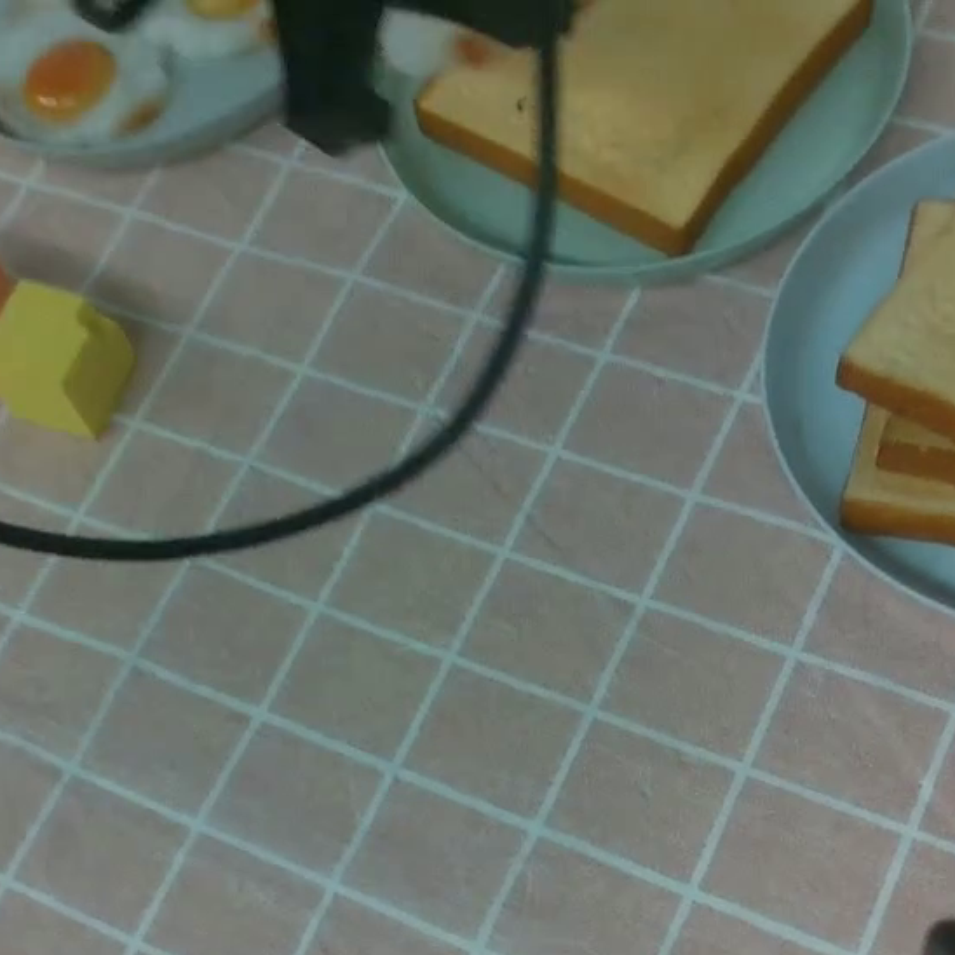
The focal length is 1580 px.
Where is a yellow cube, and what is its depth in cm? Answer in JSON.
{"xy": [54, 359], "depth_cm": 52.1}
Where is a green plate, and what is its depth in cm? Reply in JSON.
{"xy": [473, 197], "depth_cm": 55.8}
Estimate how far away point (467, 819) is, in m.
0.46
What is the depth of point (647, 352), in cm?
52.1
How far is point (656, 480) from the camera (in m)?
0.50
